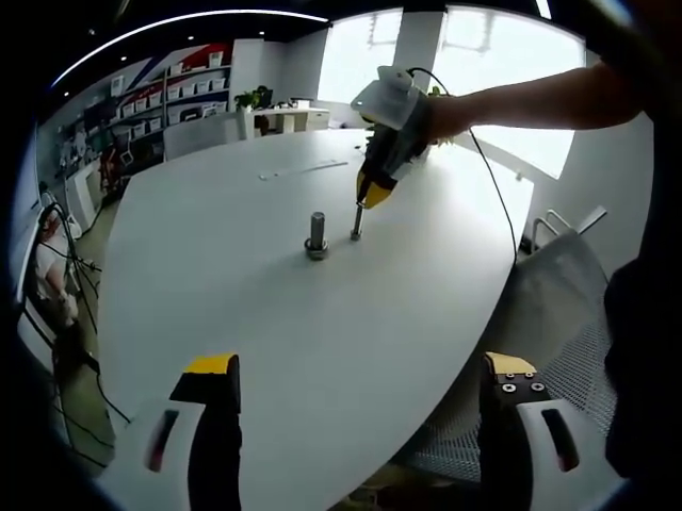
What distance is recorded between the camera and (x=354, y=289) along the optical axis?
11.39 inches

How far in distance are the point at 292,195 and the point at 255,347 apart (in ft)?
1.17

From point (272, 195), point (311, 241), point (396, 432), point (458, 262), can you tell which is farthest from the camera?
point (272, 195)

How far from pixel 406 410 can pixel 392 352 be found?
0.07 meters

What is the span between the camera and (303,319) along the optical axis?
0.24 meters

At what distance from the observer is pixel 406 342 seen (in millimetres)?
238

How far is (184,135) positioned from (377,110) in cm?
103.3

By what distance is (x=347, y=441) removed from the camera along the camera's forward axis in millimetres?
150

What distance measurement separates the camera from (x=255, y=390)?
0.17m

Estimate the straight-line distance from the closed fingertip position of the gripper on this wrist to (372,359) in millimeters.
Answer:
112

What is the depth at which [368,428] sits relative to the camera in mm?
161

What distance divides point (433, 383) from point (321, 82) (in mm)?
3948

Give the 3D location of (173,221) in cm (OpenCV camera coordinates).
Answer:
(-36.6, -8.0, 35.0)

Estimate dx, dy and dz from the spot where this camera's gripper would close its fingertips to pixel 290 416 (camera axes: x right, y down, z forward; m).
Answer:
(-0.058, 0.080, 0.044)

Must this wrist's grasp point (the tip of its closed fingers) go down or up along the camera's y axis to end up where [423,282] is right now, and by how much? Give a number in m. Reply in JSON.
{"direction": "up", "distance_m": 0.027}

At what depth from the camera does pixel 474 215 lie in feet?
1.75

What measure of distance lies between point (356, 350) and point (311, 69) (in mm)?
4095

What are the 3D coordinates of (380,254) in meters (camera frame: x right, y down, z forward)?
(0.045, -0.009, 0.350)

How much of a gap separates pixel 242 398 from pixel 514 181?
163.6 centimetres

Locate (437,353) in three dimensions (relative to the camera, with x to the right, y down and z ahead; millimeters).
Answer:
(97, 106, 229)

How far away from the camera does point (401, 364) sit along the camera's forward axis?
0.708ft

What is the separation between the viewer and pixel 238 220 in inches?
14.75

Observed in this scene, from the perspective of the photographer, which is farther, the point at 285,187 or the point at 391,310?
the point at 285,187

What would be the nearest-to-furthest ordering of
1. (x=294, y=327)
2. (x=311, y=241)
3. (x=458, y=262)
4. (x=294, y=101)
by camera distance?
(x=294, y=327) < (x=311, y=241) < (x=458, y=262) < (x=294, y=101)

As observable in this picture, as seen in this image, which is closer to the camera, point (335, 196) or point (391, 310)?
point (391, 310)

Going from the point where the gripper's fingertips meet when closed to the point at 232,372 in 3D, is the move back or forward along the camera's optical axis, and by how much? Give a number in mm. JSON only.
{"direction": "back", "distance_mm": 32}

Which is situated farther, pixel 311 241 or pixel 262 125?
pixel 262 125
